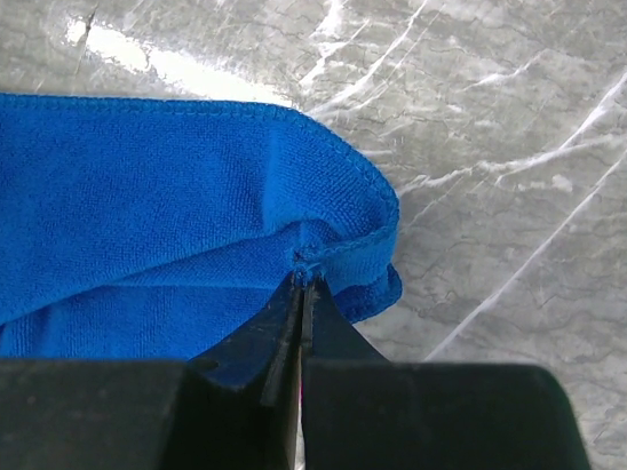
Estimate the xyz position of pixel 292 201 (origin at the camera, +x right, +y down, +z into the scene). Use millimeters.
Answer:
(-8, -12, 163)

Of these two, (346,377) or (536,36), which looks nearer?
(346,377)

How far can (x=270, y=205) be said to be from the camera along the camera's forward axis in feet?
0.55

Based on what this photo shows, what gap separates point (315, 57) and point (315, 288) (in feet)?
0.31

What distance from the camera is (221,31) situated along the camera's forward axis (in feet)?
0.57

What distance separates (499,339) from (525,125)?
0.09m

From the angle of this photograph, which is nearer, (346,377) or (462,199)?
(346,377)

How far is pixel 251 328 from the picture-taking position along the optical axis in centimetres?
9.7

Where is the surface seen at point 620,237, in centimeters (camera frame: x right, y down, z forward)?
(12.3, 0.1, 17.6)

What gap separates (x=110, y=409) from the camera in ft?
0.11

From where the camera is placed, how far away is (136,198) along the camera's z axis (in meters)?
0.17

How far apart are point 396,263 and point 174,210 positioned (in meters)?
0.09

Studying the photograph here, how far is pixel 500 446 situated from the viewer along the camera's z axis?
3.0 cm

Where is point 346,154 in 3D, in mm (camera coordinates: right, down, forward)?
(12, -29, 163)

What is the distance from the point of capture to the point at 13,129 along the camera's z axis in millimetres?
174

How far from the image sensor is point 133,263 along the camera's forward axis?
17.1 centimetres

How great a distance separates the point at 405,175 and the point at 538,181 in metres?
0.05

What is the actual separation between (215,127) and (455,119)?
3.64 inches

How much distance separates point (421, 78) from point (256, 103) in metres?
0.06

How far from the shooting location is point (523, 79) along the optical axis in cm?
16.9
